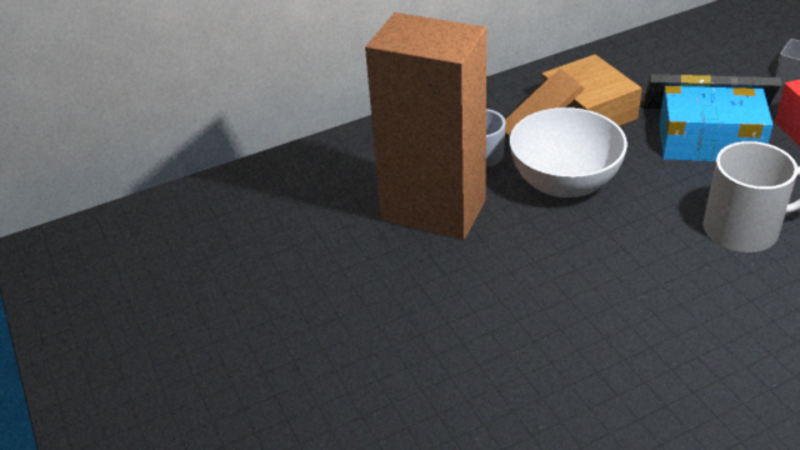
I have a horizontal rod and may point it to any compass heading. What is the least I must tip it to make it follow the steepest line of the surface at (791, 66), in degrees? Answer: 90
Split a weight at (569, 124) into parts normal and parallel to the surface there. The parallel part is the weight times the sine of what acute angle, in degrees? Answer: 72
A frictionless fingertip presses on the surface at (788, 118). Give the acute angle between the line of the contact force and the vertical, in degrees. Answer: 90
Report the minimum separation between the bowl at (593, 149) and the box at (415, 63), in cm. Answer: 3.9
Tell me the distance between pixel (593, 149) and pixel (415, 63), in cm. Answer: 34.4
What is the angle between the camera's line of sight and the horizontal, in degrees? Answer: 41
